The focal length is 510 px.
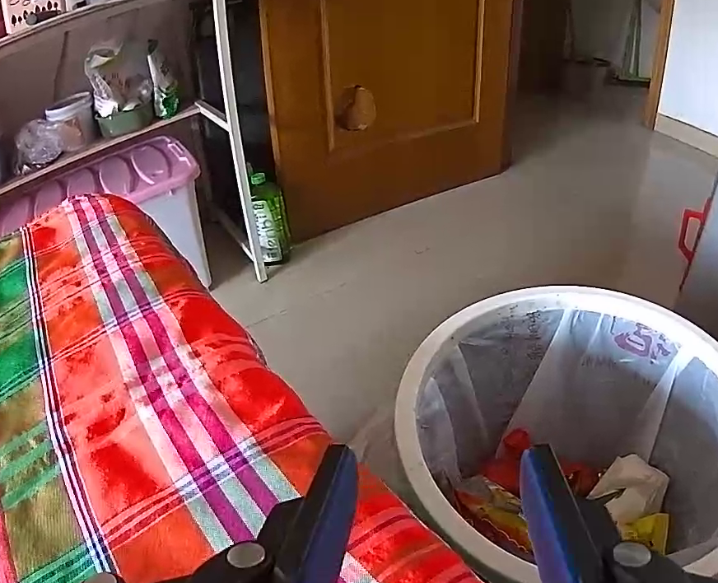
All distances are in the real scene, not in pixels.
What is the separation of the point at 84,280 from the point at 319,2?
97.7 centimetres

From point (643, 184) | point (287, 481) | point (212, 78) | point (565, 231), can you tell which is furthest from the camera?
point (643, 184)

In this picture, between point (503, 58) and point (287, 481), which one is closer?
point (287, 481)

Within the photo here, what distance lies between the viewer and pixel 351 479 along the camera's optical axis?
110 millimetres

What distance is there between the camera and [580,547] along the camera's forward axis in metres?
0.07

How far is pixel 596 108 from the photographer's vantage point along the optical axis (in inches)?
94.84

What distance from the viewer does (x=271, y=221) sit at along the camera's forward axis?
1.21m

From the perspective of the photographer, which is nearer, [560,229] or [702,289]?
[702,289]

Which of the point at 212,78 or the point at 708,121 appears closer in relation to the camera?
the point at 212,78

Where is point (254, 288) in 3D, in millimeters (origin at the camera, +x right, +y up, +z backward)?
(-256, 9, -1218)

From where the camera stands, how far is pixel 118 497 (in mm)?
197

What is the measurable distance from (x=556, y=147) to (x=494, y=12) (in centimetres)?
76.0

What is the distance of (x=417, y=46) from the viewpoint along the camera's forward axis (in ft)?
4.10

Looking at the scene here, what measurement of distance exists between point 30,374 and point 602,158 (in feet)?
6.65

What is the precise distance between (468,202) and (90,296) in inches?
51.87

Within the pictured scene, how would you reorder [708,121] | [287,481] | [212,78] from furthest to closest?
[708,121]
[212,78]
[287,481]

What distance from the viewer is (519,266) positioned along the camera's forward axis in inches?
48.46

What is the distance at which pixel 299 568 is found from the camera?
0.238ft

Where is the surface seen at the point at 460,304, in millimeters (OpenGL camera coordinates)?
(228, -28, -1123)

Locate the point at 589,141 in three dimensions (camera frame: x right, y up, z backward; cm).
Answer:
(97.5, 67.4, -197.5)

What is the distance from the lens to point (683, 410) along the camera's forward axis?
12.66 inches

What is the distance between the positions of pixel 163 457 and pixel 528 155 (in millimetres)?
1858

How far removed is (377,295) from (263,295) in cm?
27.4
